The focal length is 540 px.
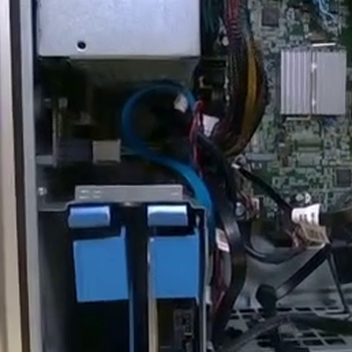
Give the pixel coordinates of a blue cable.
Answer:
[163, 158]

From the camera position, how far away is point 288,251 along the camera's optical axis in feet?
1.178

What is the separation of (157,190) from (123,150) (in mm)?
65

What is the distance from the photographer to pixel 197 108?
0.900 feet

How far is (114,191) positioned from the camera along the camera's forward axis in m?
0.223

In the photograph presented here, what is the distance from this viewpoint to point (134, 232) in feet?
0.768

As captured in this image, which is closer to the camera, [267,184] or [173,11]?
[173,11]

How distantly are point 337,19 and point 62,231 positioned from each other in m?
0.237

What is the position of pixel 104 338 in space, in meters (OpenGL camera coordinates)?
(-0.046, -0.106, -0.347)

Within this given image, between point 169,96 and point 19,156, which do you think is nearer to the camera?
point 19,156

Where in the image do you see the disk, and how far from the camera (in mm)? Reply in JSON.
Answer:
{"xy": [120, 273], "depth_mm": 223}

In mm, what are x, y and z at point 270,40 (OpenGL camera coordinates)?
(63, 89, -357)

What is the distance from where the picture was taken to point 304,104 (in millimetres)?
355

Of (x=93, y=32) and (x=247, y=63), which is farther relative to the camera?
(x=247, y=63)

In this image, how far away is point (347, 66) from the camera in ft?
1.183

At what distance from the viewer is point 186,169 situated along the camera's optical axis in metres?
0.272

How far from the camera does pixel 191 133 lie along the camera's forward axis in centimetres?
27.9

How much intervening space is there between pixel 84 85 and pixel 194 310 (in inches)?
4.46

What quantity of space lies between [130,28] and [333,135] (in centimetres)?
19.8
